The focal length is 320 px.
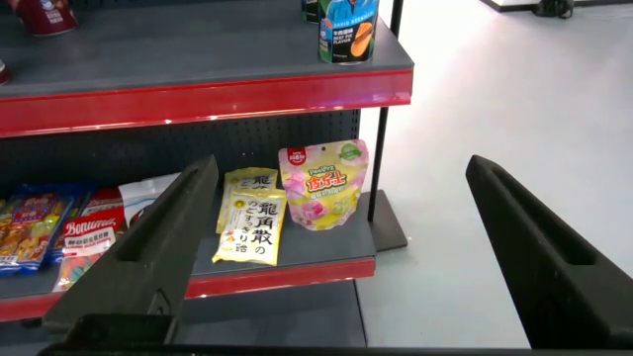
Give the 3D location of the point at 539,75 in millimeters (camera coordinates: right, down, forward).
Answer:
(1509, -732, 2202)

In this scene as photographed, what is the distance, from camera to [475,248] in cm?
132.9

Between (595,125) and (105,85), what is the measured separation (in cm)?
240.8

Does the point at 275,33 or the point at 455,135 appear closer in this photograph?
the point at 275,33

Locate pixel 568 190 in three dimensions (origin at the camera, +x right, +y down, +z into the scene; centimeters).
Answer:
(119.5, 3.3, 155.2)

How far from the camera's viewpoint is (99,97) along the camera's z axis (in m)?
0.344

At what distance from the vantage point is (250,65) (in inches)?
14.65

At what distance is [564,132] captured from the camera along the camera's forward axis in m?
1.830

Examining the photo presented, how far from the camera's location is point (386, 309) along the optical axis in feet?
3.817

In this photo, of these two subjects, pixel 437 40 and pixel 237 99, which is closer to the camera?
pixel 237 99

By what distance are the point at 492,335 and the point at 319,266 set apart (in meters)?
0.813

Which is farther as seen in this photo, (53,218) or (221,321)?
(221,321)

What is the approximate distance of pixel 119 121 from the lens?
35.6 cm

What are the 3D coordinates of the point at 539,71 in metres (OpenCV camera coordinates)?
(1.528, -0.769, 2.230)

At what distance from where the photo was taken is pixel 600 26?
271.9cm

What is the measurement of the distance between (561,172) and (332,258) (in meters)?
1.534

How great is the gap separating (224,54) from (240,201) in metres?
0.414

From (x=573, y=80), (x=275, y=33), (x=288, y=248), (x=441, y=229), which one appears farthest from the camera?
(x=573, y=80)

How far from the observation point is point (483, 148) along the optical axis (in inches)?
67.69

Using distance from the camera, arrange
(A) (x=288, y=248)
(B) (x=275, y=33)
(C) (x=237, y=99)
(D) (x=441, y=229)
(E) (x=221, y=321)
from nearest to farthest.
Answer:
(C) (x=237, y=99) < (B) (x=275, y=33) < (A) (x=288, y=248) < (E) (x=221, y=321) < (D) (x=441, y=229)

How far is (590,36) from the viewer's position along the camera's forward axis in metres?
2.593

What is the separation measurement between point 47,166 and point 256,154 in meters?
0.500

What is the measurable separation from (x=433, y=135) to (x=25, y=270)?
1.718m
